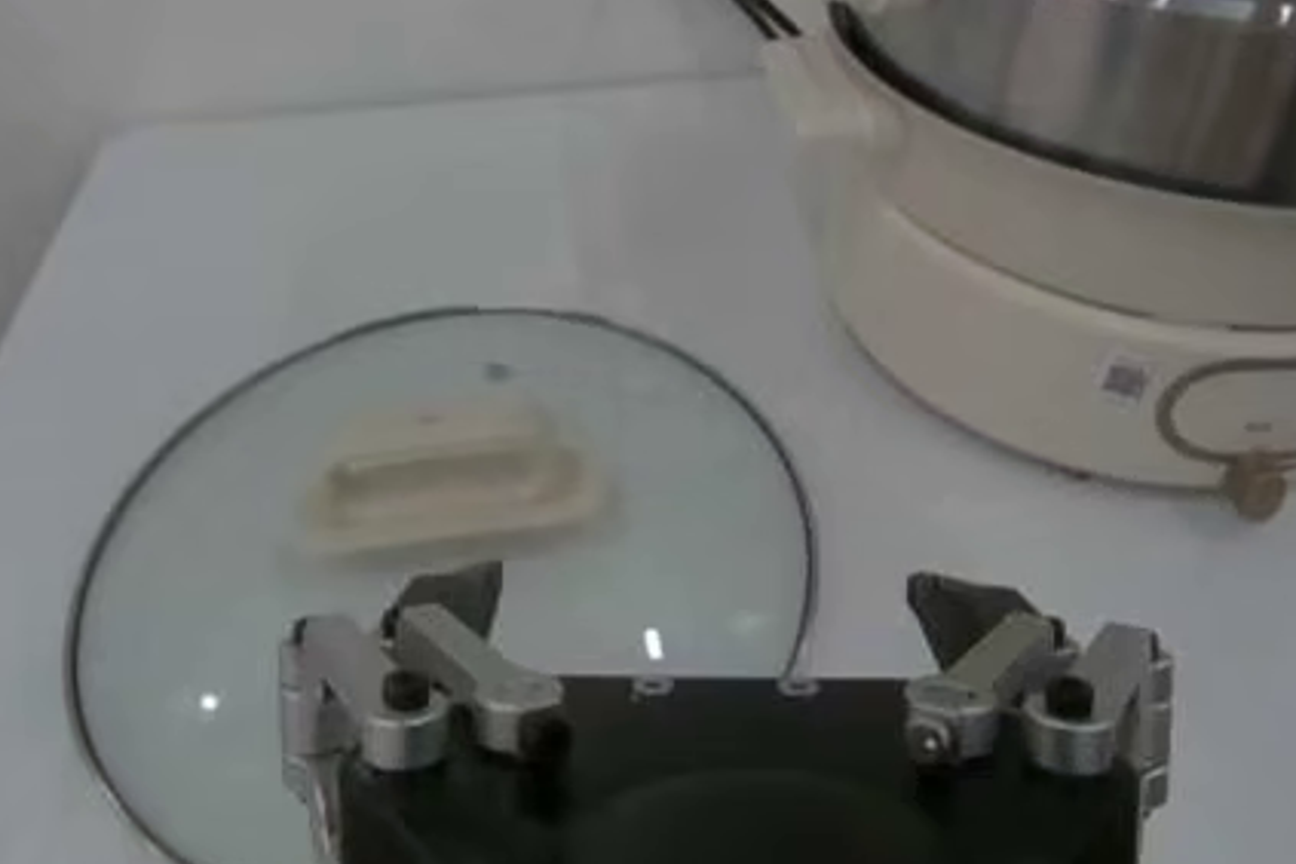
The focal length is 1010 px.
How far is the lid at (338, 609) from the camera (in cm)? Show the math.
Real size ≈ 27.6 cm
Endpoints: (77, 735), (751, 411)
Size in the image = √((751 − 77)² + (735 − 411)²) = 748 px
Depth = focal length × real size / size in the image = 1010 × 27.6 / 748 = 37.3 cm
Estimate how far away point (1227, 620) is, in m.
0.37
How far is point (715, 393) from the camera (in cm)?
45.1
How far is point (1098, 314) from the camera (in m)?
0.37
